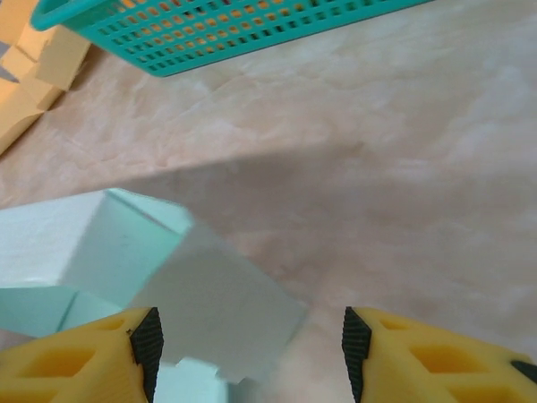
Input: Which side of the frame, right or left, holds the paper box at (55, 266)?
Output: Left.
Input: If we cropped this photo down to only its left half, would the part of the paper box at (55, 266) still be in it?
Output: Yes.
